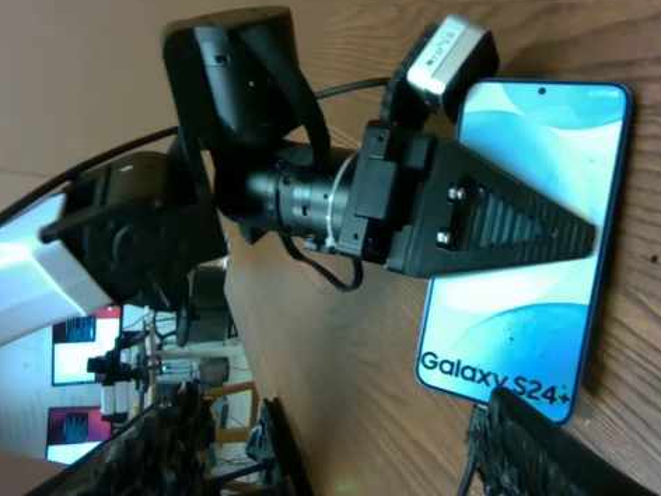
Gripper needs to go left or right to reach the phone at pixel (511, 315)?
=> right
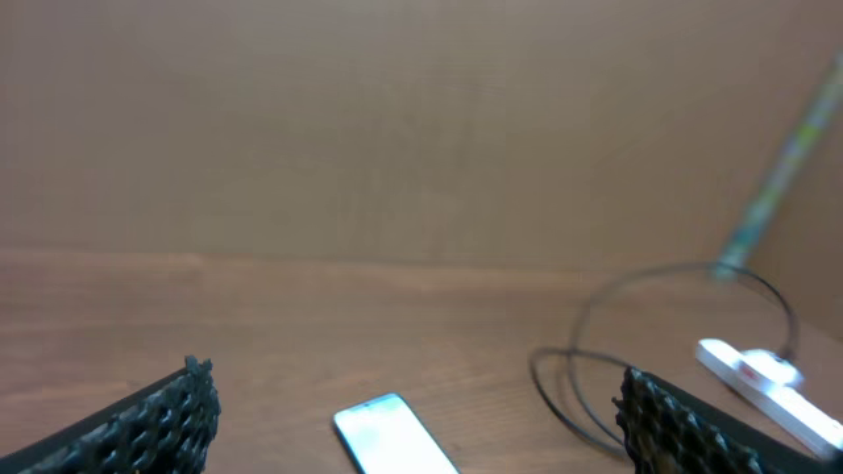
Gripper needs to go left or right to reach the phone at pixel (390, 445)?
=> left
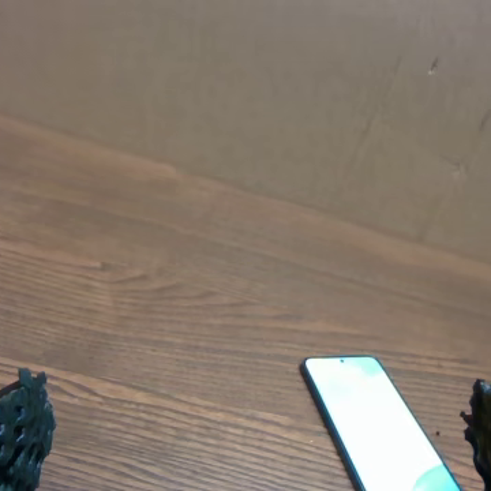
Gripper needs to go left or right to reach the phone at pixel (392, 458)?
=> right
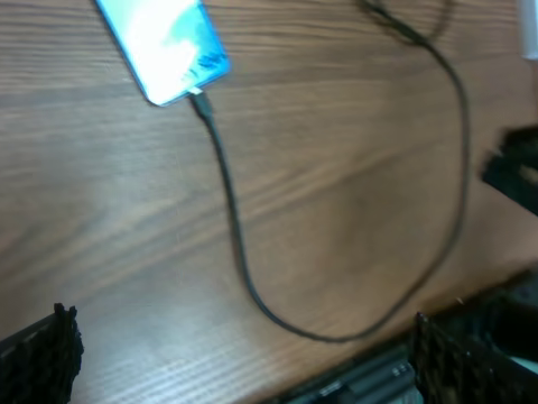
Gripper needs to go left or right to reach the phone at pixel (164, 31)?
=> left
